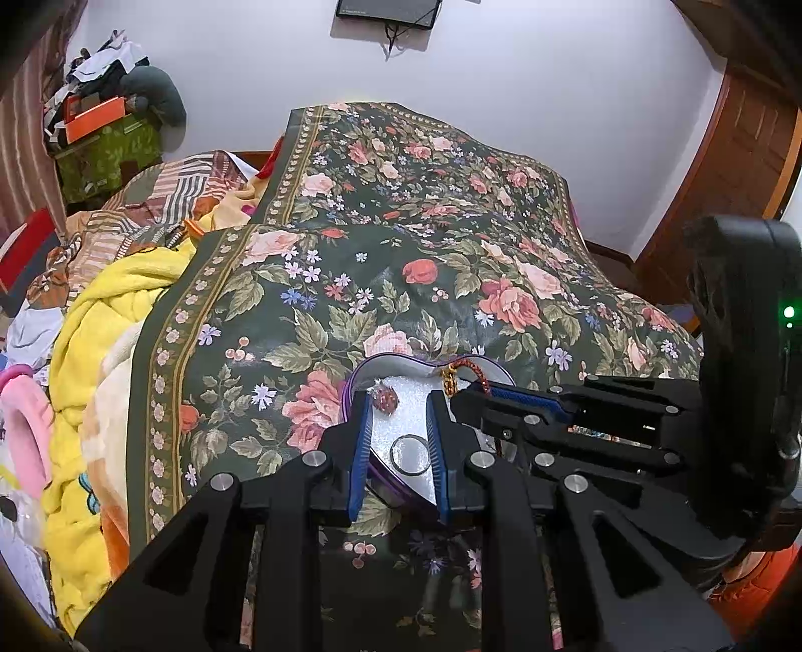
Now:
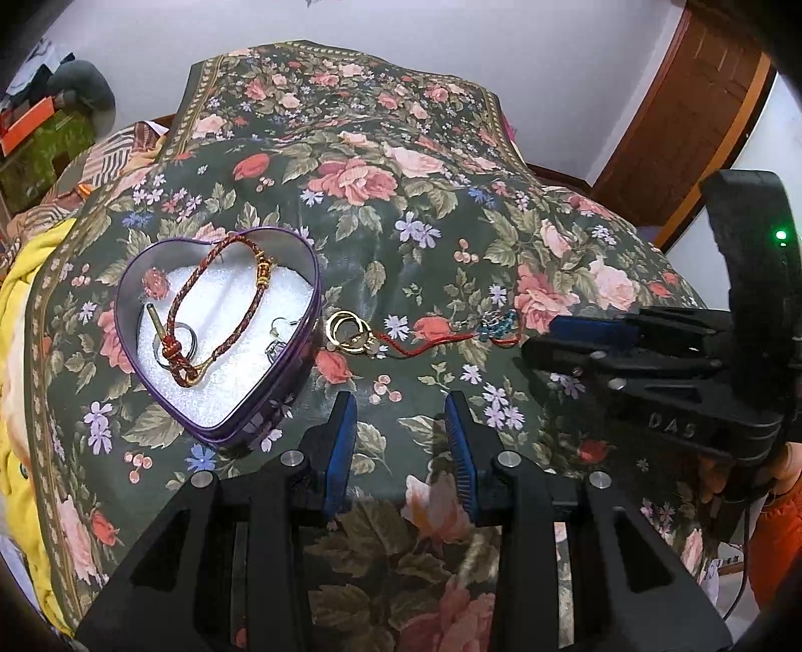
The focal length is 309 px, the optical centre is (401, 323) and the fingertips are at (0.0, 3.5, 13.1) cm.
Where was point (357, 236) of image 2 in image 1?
[520, 359]
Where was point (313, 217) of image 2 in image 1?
[486, 338]
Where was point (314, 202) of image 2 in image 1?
[487, 324]
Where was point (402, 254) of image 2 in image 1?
[548, 375]
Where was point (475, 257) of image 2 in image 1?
[590, 375]
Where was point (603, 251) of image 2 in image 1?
[669, 364]
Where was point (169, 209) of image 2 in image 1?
[334, 295]
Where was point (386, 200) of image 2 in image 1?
[538, 328]
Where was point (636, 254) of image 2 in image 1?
[691, 364]
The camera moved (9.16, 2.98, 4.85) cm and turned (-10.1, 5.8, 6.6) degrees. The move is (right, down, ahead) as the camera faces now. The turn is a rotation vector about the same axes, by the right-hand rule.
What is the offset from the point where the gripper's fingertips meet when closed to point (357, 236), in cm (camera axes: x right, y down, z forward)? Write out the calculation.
Match in image 1: (520, 359)
Lens distortion: too large to triangulate
Depth ~ 17.4 cm
Right of the camera ~ -2.6 cm
Down from the camera ~ -5.0 cm
From the fingertips = (right, down, depth) - fingertips = (-2.6, -5.0, 17.4) - (0.0, 3.5, 13.1) = (-2.6, -8.5, 4.3) cm
Would closing now pinch that exact spot? no
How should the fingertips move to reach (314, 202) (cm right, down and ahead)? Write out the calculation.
Match in image 1: (487, 324)
Lens distortion: too large to triangulate
Depth ~ 17.4 cm
Right of the camera ~ -5.4 cm
Down from the camera ~ -7.4 cm
From the fingertips = (right, down, depth) - fingertips = (-5.4, -7.4, 17.4) - (0.0, 3.5, 13.1) = (-5.4, -10.9, 4.3) cm
Would closing now pinch that exact spot? no
